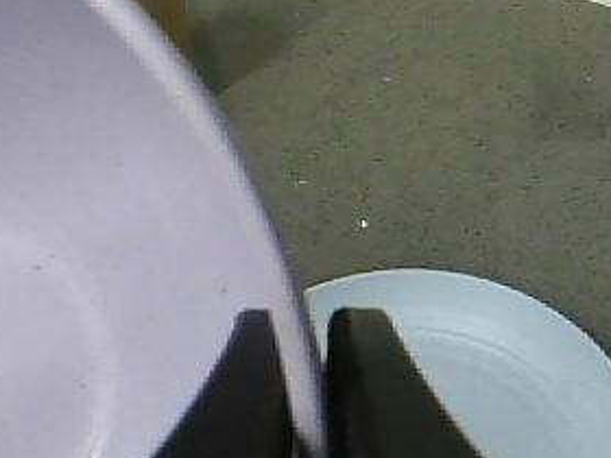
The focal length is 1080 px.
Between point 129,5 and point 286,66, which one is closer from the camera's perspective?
point 129,5

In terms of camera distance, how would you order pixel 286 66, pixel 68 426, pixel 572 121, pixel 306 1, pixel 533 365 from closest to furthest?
1. pixel 68 426
2. pixel 533 365
3. pixel 572 121
4. pixel 286 66
5. pixel 306 1

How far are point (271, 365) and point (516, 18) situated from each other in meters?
0.71

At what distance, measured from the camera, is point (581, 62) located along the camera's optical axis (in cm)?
72.2

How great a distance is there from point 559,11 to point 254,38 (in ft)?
0.74

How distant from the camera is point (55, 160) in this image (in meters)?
0.15

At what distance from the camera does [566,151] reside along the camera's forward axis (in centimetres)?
65.9

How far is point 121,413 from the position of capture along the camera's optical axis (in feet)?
0.52

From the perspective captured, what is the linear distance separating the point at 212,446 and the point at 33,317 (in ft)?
0.26

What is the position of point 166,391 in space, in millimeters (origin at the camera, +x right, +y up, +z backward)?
(-19, -22, -152)

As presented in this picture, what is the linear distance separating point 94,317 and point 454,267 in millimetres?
461

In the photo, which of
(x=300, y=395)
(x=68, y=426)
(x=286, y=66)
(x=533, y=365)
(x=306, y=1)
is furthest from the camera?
(x=306, y=1)

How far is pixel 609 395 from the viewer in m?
0.50

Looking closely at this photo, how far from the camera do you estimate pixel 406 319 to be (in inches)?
22.08

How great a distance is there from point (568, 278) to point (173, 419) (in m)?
0.46

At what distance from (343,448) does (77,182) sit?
0.07m

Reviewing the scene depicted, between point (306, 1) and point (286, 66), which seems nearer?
point (286, 66)

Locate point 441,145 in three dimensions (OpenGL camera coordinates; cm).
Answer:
(8.7, 5.3, -68.1)

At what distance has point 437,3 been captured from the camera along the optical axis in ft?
2.63

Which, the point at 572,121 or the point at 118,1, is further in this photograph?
the point at 572,121

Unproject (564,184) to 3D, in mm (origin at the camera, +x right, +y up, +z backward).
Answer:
(153, 27, -639)

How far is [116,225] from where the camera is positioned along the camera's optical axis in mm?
150

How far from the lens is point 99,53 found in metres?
0.13
